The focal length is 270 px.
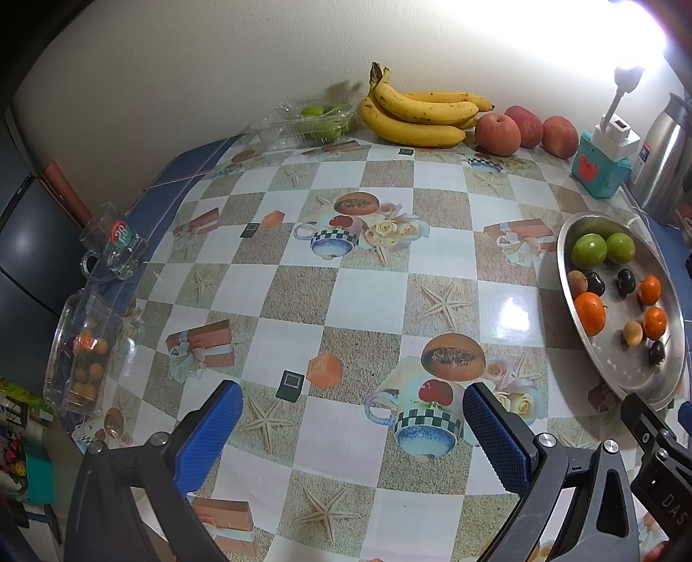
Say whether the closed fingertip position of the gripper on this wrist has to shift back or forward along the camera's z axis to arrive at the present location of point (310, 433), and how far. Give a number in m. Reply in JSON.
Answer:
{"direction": "forward", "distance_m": 0.055}

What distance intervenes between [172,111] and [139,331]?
0.578 meters

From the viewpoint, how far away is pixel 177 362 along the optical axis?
0.234m

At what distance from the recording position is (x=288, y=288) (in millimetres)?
253

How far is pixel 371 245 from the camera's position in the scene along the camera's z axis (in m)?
0.262

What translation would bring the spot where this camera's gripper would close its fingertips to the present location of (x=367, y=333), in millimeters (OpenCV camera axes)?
(14, -11, 88)

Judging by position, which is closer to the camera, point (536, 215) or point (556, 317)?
point (556, 317)

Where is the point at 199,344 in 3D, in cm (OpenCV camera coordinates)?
(-15.6, 4.1, 24.0)

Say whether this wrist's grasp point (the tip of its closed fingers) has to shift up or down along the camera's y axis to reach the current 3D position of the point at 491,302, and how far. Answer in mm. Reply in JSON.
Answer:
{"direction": "up", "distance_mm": 36}

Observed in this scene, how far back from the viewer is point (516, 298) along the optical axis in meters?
0.209

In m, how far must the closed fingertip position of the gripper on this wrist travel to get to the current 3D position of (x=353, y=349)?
0.084

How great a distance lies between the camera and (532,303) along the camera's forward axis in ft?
0.667

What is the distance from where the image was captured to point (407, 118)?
12.36 inches

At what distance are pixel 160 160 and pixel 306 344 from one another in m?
0.779

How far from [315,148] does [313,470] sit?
433mm

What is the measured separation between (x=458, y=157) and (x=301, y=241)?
0.250 m

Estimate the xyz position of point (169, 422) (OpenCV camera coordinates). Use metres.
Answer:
(-0.183, 0.119, 0.204)

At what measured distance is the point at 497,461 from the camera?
0.071 meters

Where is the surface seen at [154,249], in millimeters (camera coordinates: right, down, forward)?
(-315, -88, 336)

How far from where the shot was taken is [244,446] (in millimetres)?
187

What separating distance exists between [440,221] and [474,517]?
10.92 inches

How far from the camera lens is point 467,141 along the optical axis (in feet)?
1.110

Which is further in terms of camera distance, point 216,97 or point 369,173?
point 216,97

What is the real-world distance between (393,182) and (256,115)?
1.320ft

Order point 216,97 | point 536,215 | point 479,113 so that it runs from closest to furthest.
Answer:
point 536,215
point 479,113
point 216,97

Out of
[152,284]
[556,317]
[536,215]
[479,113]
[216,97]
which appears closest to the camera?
[556,317]

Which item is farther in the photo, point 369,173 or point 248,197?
point 248,197
